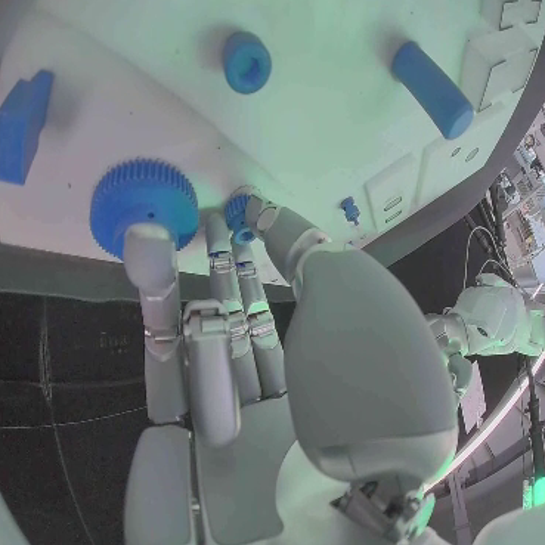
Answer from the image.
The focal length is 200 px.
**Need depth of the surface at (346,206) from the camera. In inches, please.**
about 6.8 in

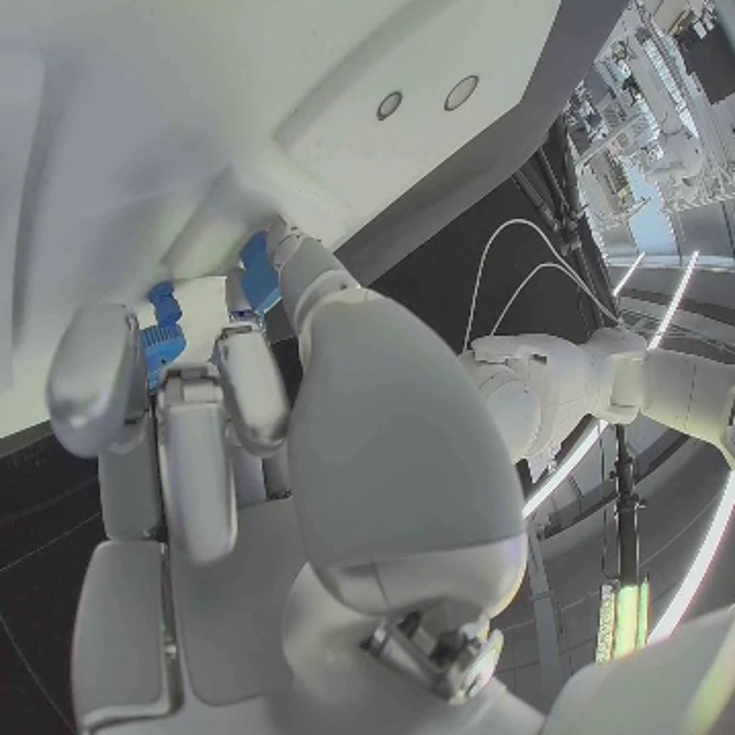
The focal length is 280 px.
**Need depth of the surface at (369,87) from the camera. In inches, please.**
about 3.0 in

